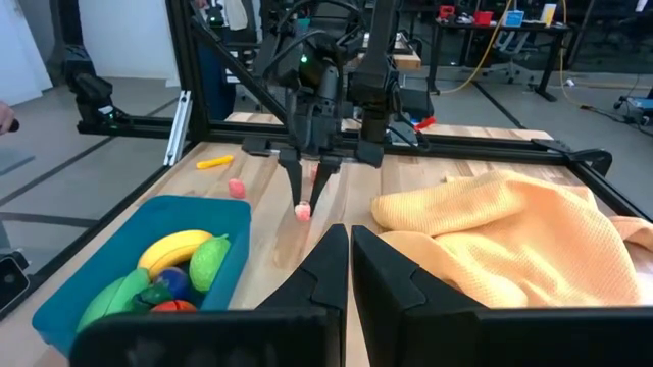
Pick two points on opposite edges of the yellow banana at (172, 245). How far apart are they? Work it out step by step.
True span: about 3.3 cm
Edges: (167, 236), (181, 262)
Apparent span = sqrt((181 - 167)^2 + (262 - 236)^2) = 30 px
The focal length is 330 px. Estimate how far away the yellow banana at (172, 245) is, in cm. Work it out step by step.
Distance = focal length * true span / apparent span = 330 * 3.3 / 30 = 36.3 cm
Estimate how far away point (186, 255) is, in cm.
36.7
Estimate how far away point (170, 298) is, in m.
0.292
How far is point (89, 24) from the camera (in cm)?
383.4
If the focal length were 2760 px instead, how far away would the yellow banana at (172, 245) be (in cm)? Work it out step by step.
Distance = focal length * true span / apparent span = 2760 * 3.3 / 30 = 303.6 cm
